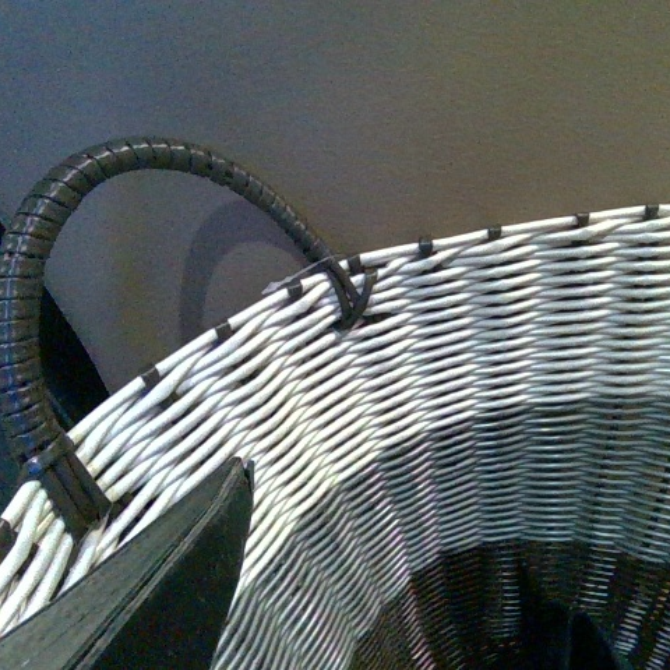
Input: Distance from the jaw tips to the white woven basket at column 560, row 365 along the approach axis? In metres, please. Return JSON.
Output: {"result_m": 0.191}
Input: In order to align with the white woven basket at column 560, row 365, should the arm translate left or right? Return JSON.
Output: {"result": "right"}
